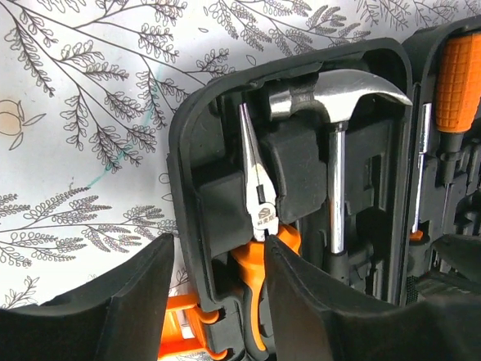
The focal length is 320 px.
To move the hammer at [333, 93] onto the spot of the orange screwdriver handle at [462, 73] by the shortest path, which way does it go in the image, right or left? right
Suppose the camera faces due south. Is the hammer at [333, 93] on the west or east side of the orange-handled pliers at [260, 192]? west
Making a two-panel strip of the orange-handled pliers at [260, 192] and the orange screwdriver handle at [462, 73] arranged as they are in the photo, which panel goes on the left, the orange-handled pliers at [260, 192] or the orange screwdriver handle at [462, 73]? the orange-handled pliers
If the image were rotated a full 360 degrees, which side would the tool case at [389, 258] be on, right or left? right
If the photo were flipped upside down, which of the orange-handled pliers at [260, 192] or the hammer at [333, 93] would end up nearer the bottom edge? the hammer
